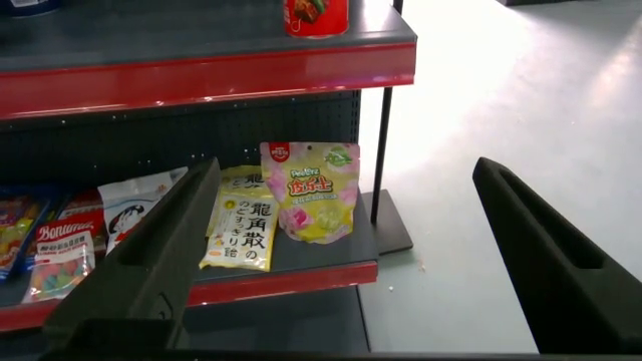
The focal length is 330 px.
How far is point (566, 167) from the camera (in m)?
1.517
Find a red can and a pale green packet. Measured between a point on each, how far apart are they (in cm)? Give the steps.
Red can: pixel (316, 15), depth ≈ 30.3 cm
Pale green packet: pixel (309, 191), depth ≈ 59.0 cm
Difference across the image ≈ 17.1 cm
Depth difference = 59.0 - 30.3 = 28.7 cm
Straight-line distance = sqrt(difference across the image^2 + depth difference^2) = sqrt(17.1^2 + 28.7^2) = 33.4 cm
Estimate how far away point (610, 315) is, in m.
0.066
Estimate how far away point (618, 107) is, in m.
1.820
